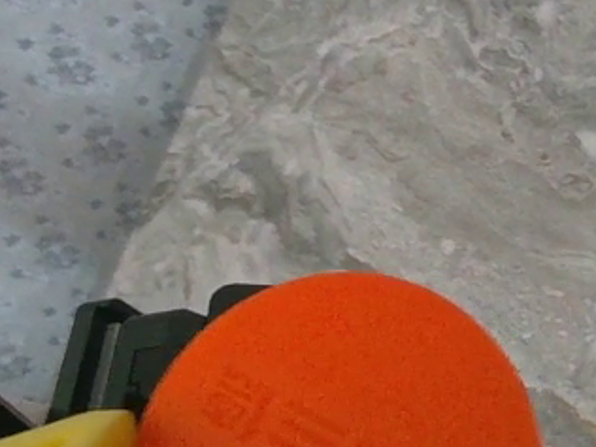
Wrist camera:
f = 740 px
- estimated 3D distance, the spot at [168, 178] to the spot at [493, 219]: 0.368 m.
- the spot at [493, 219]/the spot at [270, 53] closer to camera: The spot at [493, 219].
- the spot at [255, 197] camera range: 0.629 m.
